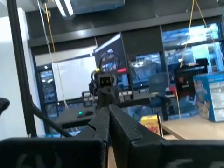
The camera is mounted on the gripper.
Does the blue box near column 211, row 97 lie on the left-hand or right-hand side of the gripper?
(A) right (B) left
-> (A) right
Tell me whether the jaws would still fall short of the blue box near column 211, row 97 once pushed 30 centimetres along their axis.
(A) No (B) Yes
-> (A) No
